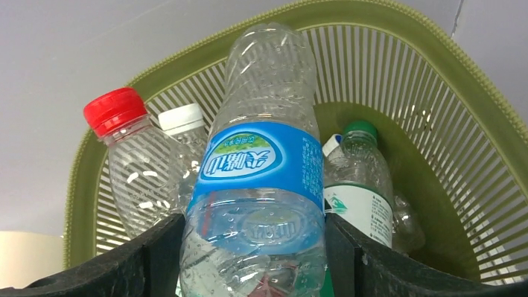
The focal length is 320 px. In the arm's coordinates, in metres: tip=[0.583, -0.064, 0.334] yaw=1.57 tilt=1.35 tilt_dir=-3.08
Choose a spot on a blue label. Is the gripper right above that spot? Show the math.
Blue label: pixel (261, 154)
Spot straight below the gripper: (252, 219)
Error right in the image ≈ 0.011 m
Error up in the image ≈ 0.021 m
Image right, in the arm's axes = (cos(yaw), sin(yaw)) = (cos(1.57), sin(1.57)) = (0.001, 1.000)
Image up, in the arm's axes = (-sin(yaw), cos(yaw)) = (-1.000, 0.001)
Move = error right × image right + error up × image up = 0.011 × (0.001, 1.000) + 0.021 × (-1.000, 0.001) = (-0.021, 0.011) m
Target = tip + move = (0.583, -0.064) + (-0.021, 0.011) = (0.562, -0.053) m
Length of the move = √((-0.021)² + 0.011²) = 0.024 m
Lined up (within 0.02 m)? 0.024 ≥ 0.02, so no
